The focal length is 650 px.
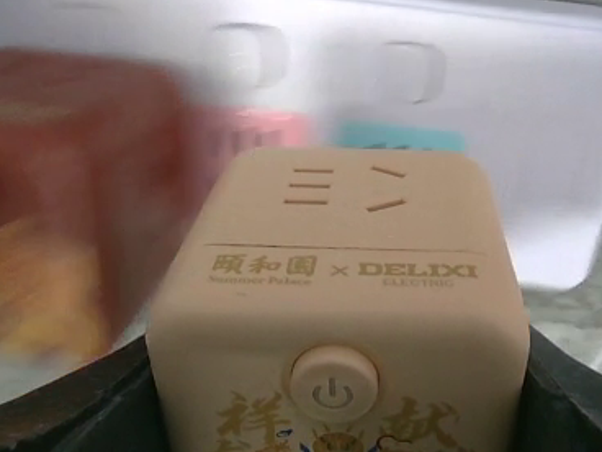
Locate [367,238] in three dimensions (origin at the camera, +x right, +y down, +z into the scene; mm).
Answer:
(11, 2, 108)

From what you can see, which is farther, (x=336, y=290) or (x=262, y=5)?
(x=262, y=5)

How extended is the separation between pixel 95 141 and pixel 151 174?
0.023m

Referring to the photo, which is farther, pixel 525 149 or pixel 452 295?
pixel 525 149

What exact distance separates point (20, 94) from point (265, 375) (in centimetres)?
9.0

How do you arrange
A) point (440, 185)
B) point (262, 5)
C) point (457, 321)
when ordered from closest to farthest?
point (457, 321), point (440, 185), point (262, 5)

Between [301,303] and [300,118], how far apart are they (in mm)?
93

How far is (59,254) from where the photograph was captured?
138 mm

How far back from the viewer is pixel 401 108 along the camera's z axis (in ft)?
0.569

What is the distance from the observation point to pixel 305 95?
0.174 meters

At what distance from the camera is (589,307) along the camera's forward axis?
22.1 centimetres

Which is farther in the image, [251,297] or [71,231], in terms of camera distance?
[71,231]

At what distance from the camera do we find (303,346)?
93mm

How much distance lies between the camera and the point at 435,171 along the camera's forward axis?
12.8 cm

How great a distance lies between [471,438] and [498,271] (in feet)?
0.087

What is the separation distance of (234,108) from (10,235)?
0.067 m

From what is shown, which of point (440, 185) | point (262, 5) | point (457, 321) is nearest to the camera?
point (457, 321)

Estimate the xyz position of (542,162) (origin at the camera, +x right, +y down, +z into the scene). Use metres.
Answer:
(0.067, -0.017, 0.172)

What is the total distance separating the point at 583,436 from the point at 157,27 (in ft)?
0.468

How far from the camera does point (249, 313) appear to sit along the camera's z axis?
9.3cm

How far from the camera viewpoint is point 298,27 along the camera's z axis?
0.544 feet

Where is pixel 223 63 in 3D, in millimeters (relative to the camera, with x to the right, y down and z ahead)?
(-20, -43, 173)

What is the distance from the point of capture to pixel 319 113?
0.176 metres
